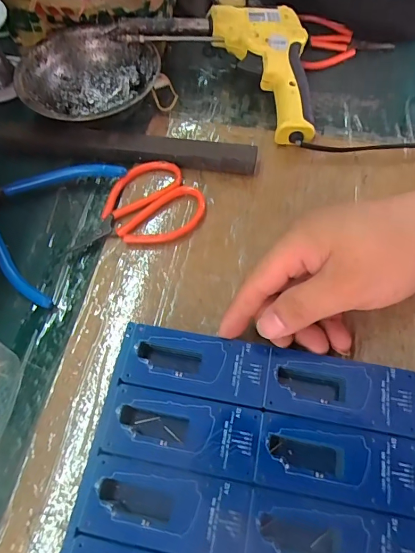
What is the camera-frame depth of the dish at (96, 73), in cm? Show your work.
Edges: (13, 80), (160, 66)
Physical size parallel to the image plane ≈ 13.7 cm
Apparent size = √((160 − 13)² + (80 − 66)²) = 148 px
Focal length ≈ 410 px
Distance from the camera = focal length × physical size ÷ apparent size = 410 × 13.7 ÷ 148 = 38.0 cm
